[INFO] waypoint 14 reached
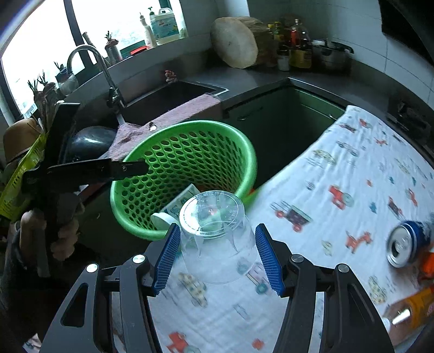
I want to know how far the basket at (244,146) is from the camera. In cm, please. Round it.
27 cm, roughly.

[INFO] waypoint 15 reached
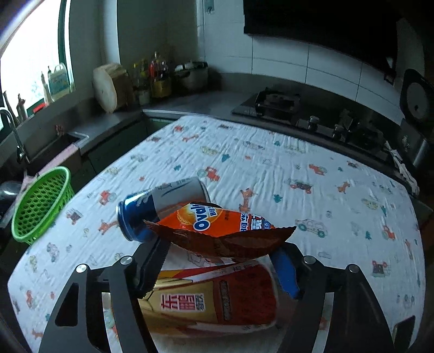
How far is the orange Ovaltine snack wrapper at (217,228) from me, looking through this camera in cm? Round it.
Somewhere near 9 cm.

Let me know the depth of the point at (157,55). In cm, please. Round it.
Approximately 66 cm.

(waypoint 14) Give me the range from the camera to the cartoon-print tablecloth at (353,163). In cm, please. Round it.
Maybe 22 cm.

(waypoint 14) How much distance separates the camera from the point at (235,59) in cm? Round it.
Approximately 66 cm.

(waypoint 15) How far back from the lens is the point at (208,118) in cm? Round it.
Its depth is about 51 cm.

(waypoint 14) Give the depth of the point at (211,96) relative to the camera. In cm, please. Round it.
The point at (211,96) sits about 48 cm away.

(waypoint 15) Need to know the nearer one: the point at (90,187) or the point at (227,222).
The point at (227,222) is closer.

